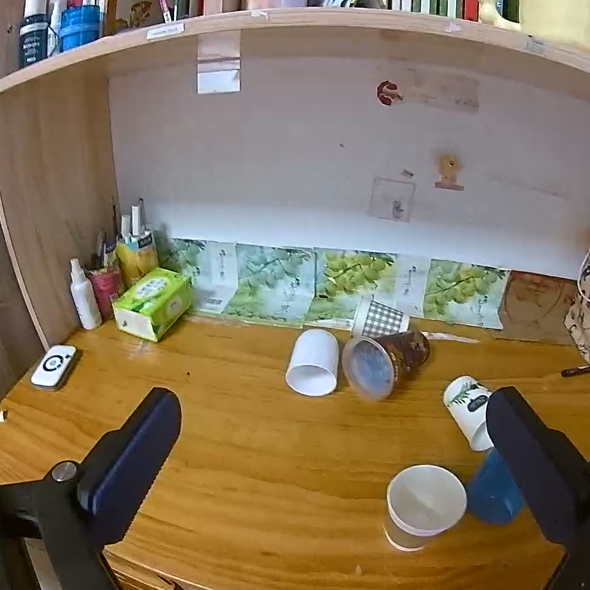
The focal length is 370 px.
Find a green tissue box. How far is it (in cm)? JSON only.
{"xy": [152, 303], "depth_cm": 54.8}
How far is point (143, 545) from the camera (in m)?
0.272
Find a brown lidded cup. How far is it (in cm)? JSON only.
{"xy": [384, 360], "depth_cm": 48.8}
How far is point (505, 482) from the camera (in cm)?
31.5
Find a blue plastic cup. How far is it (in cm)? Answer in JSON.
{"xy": [493, 492], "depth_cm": 30.6}
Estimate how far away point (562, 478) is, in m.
0.063
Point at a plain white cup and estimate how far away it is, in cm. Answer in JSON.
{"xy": [312, 363], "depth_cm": 46.2}
